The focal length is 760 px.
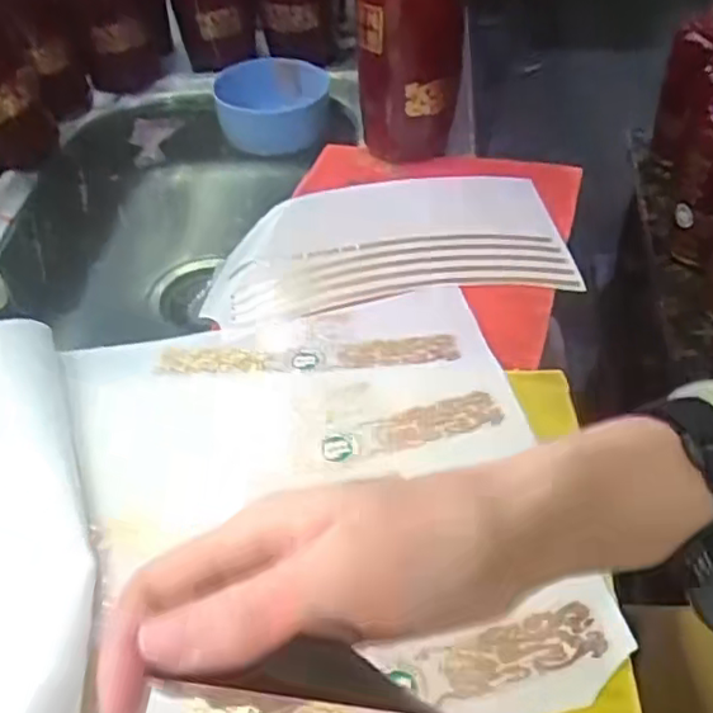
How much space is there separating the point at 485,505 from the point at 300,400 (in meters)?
0.238

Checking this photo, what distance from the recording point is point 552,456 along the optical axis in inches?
10.01

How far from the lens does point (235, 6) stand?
76.4 cm

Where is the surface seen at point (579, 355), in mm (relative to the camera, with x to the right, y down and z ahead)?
(312, -1, 1061)

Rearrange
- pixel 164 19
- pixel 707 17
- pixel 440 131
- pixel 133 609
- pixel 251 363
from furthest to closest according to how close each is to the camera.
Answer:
1. pixel 707 17
2. pixel 164 19
3. pixel 440 131
4. pixel 251 363
5. pixel 133 609

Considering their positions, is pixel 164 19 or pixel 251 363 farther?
pixel 164 19

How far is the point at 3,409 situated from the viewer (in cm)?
44.3

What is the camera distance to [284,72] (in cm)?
73.5

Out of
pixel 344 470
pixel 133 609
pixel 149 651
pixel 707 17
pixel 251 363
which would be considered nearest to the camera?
pixel 149 651

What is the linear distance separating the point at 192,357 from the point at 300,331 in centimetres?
7.1

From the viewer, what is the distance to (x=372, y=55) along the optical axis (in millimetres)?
591

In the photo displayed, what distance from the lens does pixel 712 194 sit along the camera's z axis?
748mm

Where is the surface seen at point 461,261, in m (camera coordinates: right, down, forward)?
(0.074, -0.067, 0.535)

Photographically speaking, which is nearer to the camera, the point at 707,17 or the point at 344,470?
the point at 344,470

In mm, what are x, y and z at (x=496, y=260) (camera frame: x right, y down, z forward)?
(99, -67, 533)

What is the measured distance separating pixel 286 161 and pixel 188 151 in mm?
110

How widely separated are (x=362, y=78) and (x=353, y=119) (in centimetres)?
9.3

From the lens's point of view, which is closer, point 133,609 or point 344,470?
point 133,609

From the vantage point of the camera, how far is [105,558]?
388 mm

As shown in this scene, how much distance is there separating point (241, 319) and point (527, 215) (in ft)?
0.759

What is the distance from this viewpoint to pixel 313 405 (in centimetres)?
44.3

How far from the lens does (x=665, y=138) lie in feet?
2.987

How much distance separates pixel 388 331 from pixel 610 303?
645 mm
